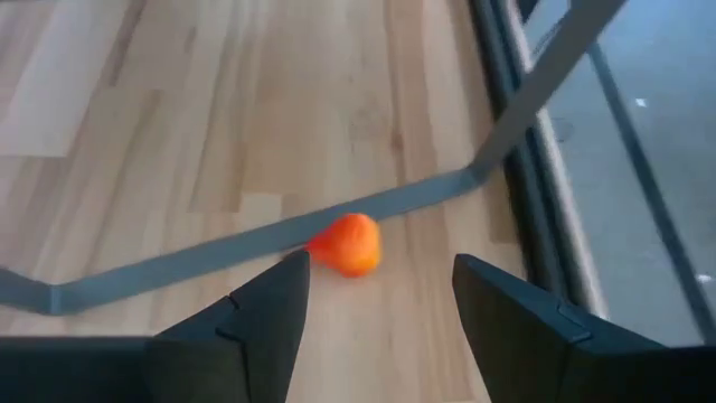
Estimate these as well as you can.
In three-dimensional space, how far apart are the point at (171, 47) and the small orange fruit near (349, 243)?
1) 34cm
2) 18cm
2
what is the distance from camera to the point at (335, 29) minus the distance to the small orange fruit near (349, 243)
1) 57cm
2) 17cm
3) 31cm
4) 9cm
4
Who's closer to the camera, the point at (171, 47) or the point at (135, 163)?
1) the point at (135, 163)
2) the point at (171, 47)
1
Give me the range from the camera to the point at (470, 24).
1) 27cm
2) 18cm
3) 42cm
1
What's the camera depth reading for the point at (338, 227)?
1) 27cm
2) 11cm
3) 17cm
3
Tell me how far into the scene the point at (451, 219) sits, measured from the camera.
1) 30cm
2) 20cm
2
